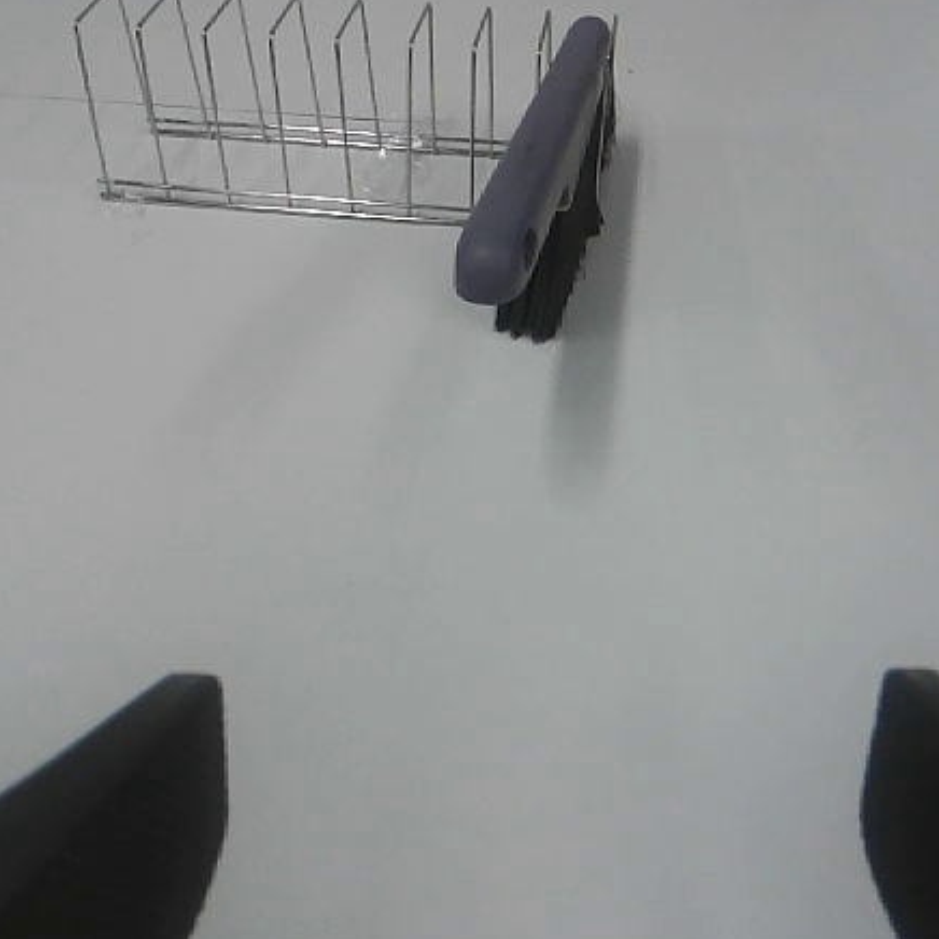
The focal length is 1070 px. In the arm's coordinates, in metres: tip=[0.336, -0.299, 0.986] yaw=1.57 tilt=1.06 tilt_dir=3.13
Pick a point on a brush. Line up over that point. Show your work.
Brush: at (541, 173)
Spot straight below the gripper: below the image
Error right in the image ≈ 0.008 m
Error up in the image ≈ 0.325 m
Image right, in the arm's axes = (cos(yaw), sin(yaw)) = (cos(1.57), sin(1.57)) = (0.001, 1.000)
Image up, in the arm's axes = (-sin(yaw), cos(yaw)) = (-1.000, 0.001)
Move = error right · image right + error up · image up = 0.008 · (0.001, 1.000) + 0.325 · (-1.000, 0.001) = (-0.325, 0.008) m
Goal = tip + move = (0.336, -0.299) + (-0.325, 0.008) = (0.011, -0.291) m
Length of the move = √((-0.325)² + 0.008²) = 0.325 m
Lined up before moving (within 0.02 m)? 0.325 ≥ 0.02, so no
